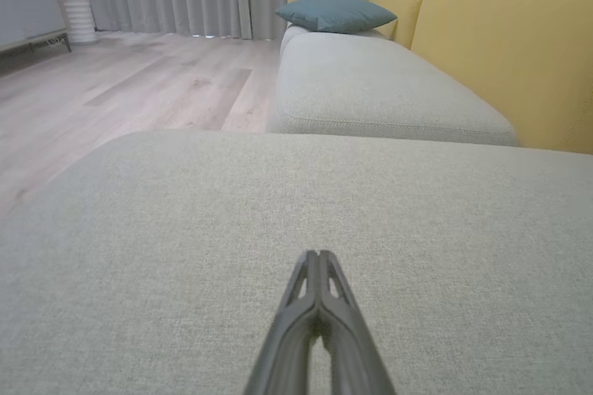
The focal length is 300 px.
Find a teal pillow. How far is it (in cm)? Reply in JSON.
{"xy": [323, 16], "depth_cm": 140.9}
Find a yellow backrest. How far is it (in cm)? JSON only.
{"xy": [587, 68], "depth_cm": 53.9}
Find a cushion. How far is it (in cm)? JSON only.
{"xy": [358, 87], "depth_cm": 67.9}
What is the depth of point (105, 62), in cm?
206.9
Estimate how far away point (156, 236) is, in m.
0.250
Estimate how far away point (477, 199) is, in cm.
31.2
